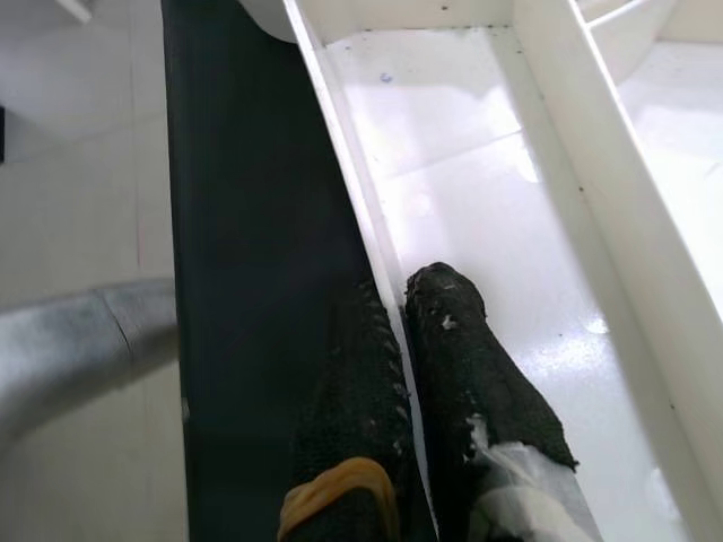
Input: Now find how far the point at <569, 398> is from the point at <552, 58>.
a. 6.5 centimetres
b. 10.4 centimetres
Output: b. 10.4 centimetres
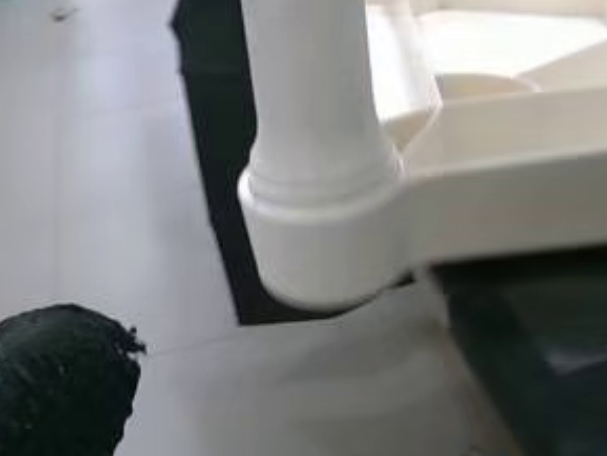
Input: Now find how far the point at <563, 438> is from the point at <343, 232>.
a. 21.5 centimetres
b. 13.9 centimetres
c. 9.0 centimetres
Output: c. 9.0 centimetres
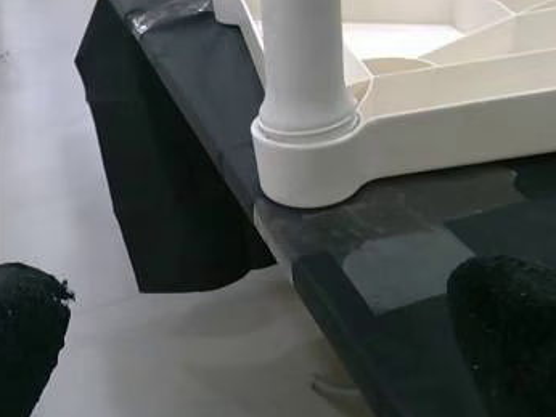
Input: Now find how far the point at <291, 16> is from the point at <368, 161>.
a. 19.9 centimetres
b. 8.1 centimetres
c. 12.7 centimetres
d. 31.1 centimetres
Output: b. 8.1 centimetres
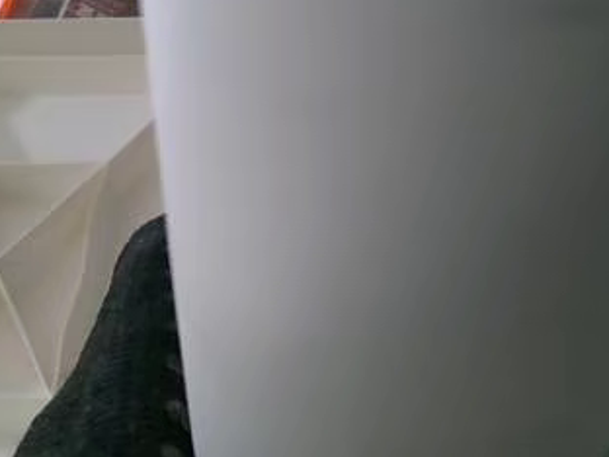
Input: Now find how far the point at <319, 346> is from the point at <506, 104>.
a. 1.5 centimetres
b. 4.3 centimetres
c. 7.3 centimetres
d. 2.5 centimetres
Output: d. 2.5 centimetres
